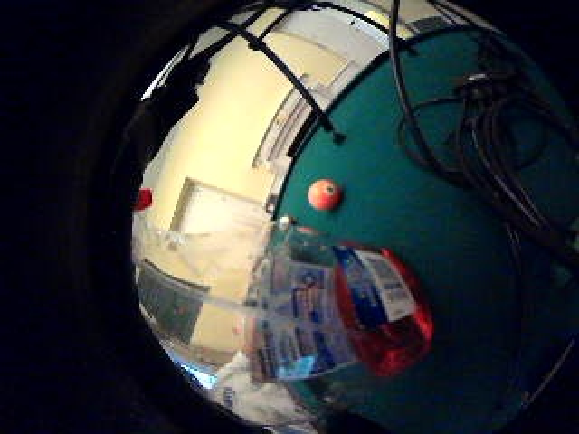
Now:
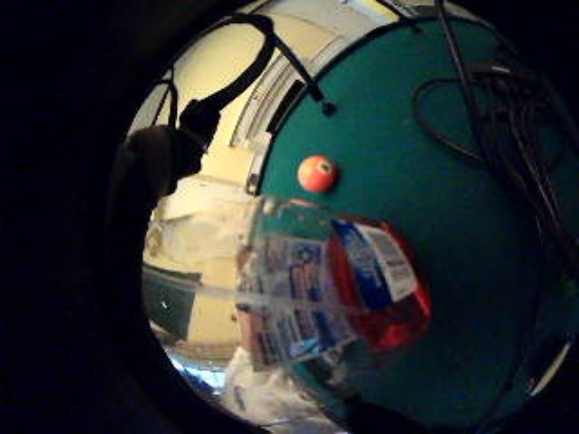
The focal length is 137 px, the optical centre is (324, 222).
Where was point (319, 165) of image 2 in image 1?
[325, 187]
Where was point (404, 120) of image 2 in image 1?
[397, 145]
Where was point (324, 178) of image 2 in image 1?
[329, 198]
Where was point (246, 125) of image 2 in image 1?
[268, 148]
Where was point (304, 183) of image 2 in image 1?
[313, 202]
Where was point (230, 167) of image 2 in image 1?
[252, 186]
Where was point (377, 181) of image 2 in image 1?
[372, 200]
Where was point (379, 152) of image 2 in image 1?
[375, 175]
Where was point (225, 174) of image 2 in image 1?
[246, 192]
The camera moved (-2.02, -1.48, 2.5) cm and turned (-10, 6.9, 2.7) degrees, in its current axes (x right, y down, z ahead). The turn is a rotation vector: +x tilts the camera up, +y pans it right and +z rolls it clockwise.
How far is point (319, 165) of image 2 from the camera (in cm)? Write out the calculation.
Match in image 1: (325, 187)
Lens distortion: small
Corrected for the turn = (325, 187) rotated by (10, -6.9, -2.7) degrees = (306, 160)
Shift in x = 306 − 319 = -13 px
Pixels from centre = 306 − 324 = -18 px
Depth = (focal length × move right − pixels from centre × move ahead) / shift = (137 × (-2.02) − (-18) × 2.5) / (-13) = (-276.74 − (-45)) / (-13) = -231.74 / (-13) = 17.8 cm
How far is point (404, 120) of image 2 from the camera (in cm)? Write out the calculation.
Match in image 1: (397, 145)
Lens distortion: too large to triangulate
Estimated depth ≈ 12.5 cm
